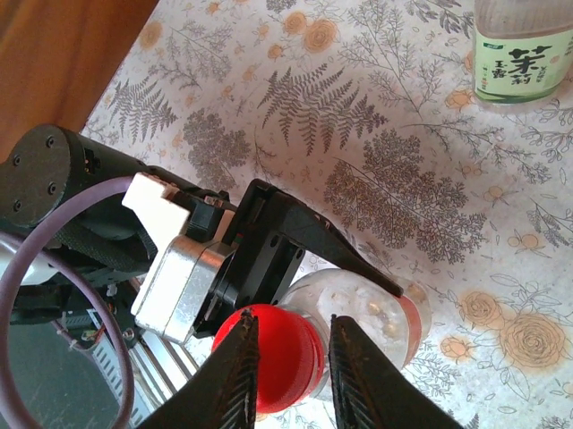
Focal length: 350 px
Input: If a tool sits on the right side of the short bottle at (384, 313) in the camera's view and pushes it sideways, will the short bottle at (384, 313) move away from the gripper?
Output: No
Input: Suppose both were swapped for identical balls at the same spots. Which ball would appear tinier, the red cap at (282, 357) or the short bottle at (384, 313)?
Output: The short bottle
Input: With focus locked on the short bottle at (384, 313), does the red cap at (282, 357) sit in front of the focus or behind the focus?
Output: In front of the focus
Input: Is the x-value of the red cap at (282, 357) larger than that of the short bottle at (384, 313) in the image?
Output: No
